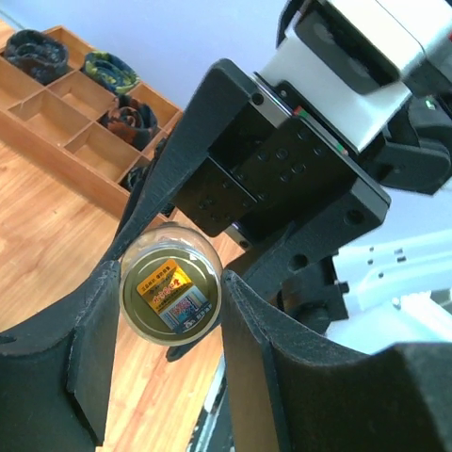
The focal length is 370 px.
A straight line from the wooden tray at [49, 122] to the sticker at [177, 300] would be 48.5 cm long.
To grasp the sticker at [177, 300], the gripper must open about 1.8 cm.
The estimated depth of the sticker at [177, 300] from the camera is 14.1 cm.
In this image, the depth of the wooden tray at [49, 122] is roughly 54.8 cm.
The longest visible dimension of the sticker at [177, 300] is 2.6 cm.
